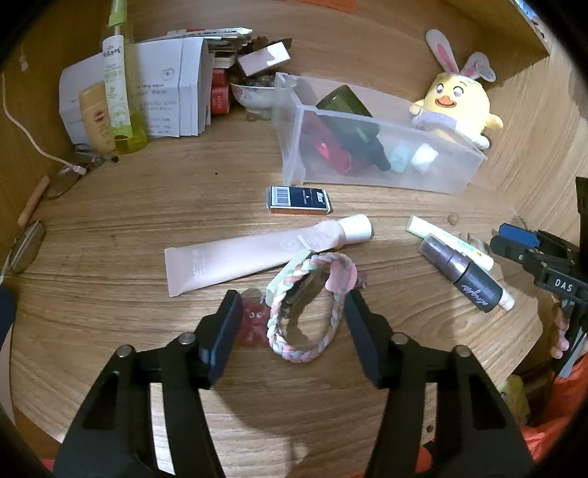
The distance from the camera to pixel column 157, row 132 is 23.8cm.
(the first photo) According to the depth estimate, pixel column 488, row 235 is 21.4cm from the camera.
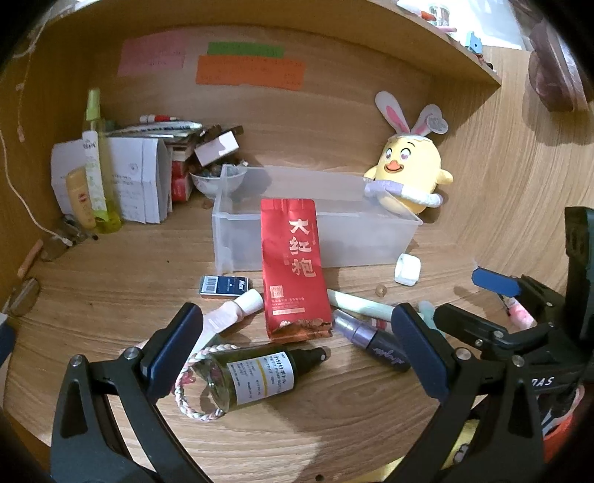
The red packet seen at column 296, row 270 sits 20.3cm from the camera.
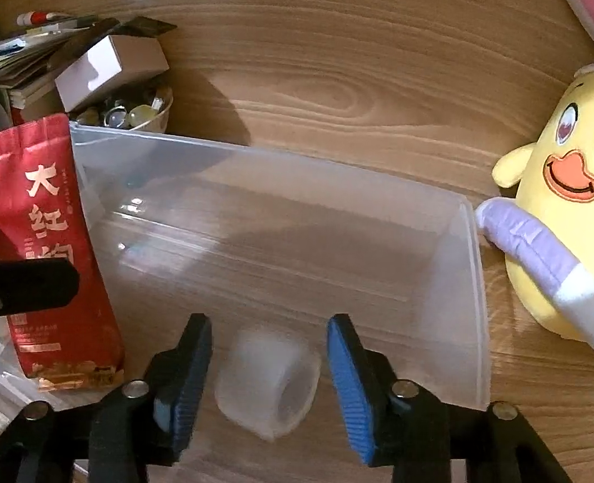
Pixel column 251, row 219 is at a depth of 20.6cm.
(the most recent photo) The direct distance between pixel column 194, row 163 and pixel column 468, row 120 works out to 21.4cm.
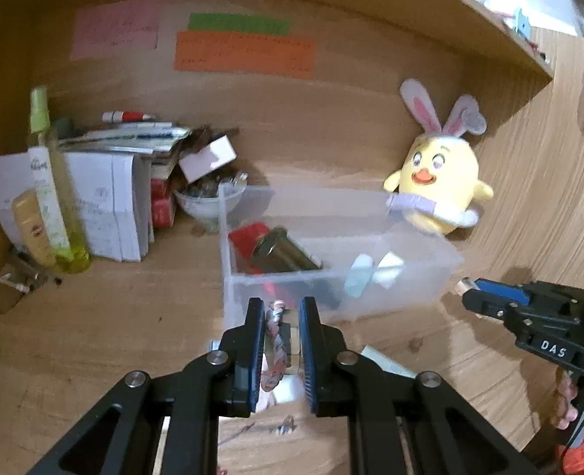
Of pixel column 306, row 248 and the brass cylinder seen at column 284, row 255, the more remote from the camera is pixel column 306, row 248.
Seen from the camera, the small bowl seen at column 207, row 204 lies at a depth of 33.7cm.
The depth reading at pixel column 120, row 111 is 31.5cm.
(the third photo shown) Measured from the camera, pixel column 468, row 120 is 24.4cm away.
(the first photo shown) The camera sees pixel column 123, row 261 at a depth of 13.0cm.
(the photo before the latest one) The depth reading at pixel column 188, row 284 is 20.3cm.
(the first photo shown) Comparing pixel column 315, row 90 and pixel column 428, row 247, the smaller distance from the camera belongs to pixel column 428, row 247.
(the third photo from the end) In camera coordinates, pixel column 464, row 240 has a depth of 38.1cm.
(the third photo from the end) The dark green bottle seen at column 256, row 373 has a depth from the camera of 11.7cm.
